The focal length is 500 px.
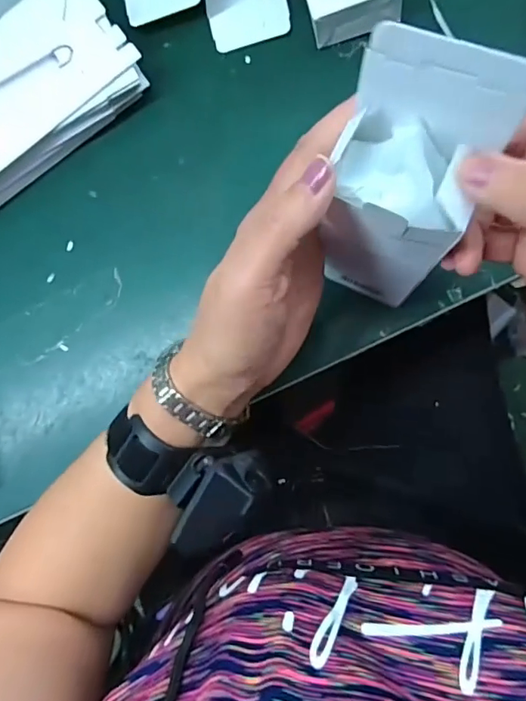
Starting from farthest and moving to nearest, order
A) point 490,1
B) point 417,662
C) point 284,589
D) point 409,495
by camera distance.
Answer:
point 409,495 → point 490,1 → point 284,589 → point 417,662

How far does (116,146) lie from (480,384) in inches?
15.35

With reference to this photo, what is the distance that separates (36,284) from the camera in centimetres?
39.7

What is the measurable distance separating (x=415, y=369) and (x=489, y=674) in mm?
325

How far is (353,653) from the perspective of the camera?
216mm

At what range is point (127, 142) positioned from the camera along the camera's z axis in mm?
388

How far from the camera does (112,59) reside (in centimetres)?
35.3

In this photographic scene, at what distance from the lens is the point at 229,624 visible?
229mm

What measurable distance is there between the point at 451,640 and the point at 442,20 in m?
0.402

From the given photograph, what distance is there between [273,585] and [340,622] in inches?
1.37

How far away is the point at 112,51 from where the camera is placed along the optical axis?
0.353m

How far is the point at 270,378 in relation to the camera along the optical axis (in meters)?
0.275

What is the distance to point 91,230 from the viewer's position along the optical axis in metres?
0.396

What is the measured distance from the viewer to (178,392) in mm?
258

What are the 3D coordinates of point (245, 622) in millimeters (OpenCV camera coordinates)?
(-8, 116, 228)

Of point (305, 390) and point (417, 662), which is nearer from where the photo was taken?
point (417, 662)

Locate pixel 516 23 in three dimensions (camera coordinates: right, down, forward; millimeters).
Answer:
(190, -247, 348)

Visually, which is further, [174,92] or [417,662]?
[174,92]

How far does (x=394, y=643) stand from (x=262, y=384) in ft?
0.428

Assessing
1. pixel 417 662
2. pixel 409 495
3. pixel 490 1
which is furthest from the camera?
pixel 409 495

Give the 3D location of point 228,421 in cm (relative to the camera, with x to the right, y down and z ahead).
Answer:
(-1.9, 3.7, 27.5)

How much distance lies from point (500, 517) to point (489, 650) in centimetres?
24.8

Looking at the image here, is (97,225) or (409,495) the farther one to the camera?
(409,495)
